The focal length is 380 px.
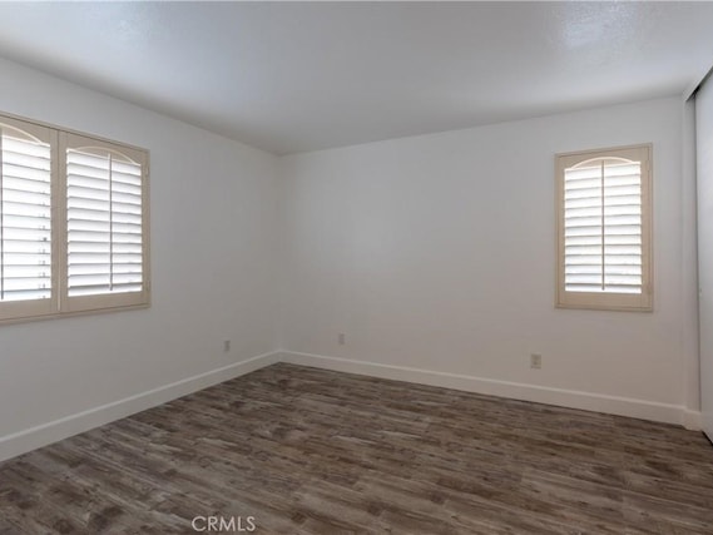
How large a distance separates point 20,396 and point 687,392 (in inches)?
194

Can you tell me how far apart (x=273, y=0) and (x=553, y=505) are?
304 cm

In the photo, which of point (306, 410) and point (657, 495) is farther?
point (306, 410)

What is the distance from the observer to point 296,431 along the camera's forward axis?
9.70ft

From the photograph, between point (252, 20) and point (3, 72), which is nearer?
point (252, 20)

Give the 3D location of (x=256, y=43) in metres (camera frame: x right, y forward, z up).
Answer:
(-0.61, 2.34, 1.37)

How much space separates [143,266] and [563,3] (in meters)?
3.59

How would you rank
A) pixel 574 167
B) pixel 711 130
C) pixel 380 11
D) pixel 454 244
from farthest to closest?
pixel 454 244
pixel 574 167
pixel 711 130
pixel 380 11

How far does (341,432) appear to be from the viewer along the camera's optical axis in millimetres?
2922

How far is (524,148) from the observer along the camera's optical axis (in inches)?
139

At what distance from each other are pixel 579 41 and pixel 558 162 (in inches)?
49.9

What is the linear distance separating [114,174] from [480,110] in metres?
3.17

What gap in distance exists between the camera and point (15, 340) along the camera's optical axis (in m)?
2.68

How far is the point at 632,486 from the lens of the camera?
7.07 feet

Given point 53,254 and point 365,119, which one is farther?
point 365,119

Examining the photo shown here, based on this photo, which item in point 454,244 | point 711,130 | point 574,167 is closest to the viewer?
point 711,130

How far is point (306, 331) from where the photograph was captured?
4813 millimetres

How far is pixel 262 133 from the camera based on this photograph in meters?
4.07

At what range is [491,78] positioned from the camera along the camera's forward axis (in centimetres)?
274

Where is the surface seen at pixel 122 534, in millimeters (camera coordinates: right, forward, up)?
(-1138, 1893, -1301)

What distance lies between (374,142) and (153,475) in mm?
3617

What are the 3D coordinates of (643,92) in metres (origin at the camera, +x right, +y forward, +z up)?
(2.27, 2.91, 1.38)

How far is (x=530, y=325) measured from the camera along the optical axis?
11.5 feet
